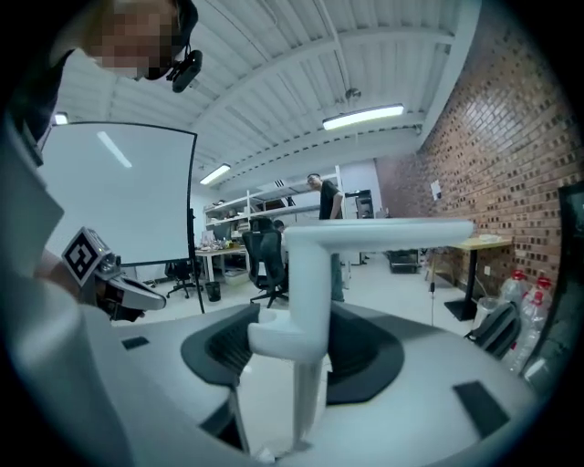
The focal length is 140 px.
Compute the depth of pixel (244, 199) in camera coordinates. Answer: In camera coordinates, pixel (244, 199) has a depth of 303.2 cm.
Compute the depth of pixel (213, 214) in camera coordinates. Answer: In camera coordinates, pixel (213, 214) has a depth of 395.9 cm.
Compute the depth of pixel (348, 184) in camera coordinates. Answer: In camera coordinates, pixel (348, 184) has a depth of 621.1 cm.
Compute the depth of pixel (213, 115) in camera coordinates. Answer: In camera coordinates, pixel (213, 115) has a depth of 149.7 cm.
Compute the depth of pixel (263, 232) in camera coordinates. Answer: In camera coordinates, pixel (263, 232) has a depth of 151.2 cm.
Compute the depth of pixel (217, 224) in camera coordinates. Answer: In camera coordinates, pixel (217, 224) has a depth of 356.3 cm.
